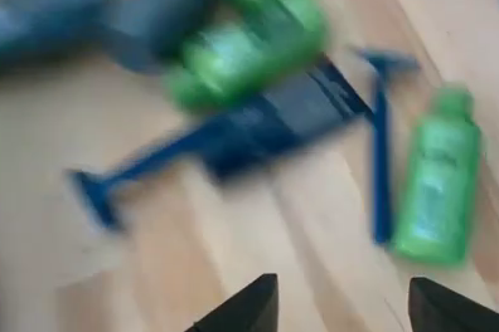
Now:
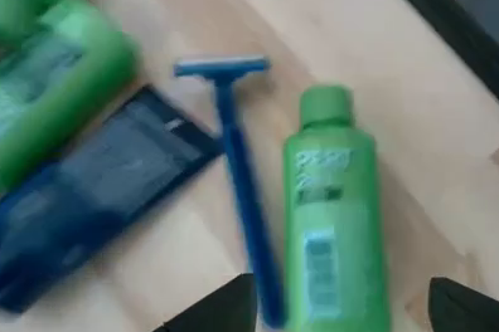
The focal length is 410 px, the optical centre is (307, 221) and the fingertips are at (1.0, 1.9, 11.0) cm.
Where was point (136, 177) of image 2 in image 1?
[314, 119]
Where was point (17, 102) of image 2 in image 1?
[251, 49]
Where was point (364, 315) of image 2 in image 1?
[448, 244]
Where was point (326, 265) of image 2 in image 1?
[431, 205]
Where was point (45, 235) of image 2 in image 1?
[251, 139]
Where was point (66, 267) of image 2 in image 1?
[260, 158]
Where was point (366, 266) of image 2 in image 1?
[460, 213]
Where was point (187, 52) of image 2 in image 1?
[358, 41]
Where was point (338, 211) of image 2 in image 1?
[450, 173]
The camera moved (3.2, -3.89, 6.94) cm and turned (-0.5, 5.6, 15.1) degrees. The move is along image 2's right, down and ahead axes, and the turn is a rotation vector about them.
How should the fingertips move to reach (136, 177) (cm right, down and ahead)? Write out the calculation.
In image 1: (314, 119)
Lens distortion: small
Corrected for the turn = (314, 119) rotated by (0.5, -5.6, -15.1) degrees = (247, 122)
Disparity in x = 247 - 136 = 111 px
Pixels from centre = 247 - 307 = -60 px
Depth = (focal length * move right - pixels from centre * move ahead) / disparity = (410 * 3.2 - (-60) * 6.94) / 111 = (1312 - (-416.4)) / 111 = 1728.4 / 111 = 15.6 cm
Right of the camera = (x - centre x) * depth / focal length = (136 - 307) * 15.6 / 410 = -6.5 cm
Down from the camera = (y - centre y) * depth / focal length = (177 - 221) * 15.6 / 410 = -1.7 cm
Offset = (right, down, depth) - fingertips = (-6.5, -1.7, 15.6) - (1.0, 1.9, 11.0) = (-7.5, -3.6, 4.6) cm
Would closing now pinch that exact spot? no
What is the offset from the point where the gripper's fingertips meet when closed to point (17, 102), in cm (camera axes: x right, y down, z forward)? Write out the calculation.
In image 1: (251, 49)
Lens distortion: small
Corrected for the turn = (251, 49) rotated by (0.5, -5.6, -15.1) degrees = (165, 67)
Disparity in x = 165 - 17 = 148 px
Pixels from centre = 165 - 307 = -142 px
Depth = (focal length * move right - pixels from centre * move ahead) / disparity = (410 * 3.2 - (-142) * 6.94) / 148 = (1312 - (-985.48)) / 148 = 2297.48 / 148 = 15.5 cm
Right of the camera ~ -11.1 cm
Down from the camera ~ -4.6 cm
Offset = (right, down, depth) - fingertips = (-11.1, -4.6, 15.5) - (1.0, 1.9, 11.0) = (-12.1, -6.5, 4.5) cm
Would closing now pinch that exact spot? no
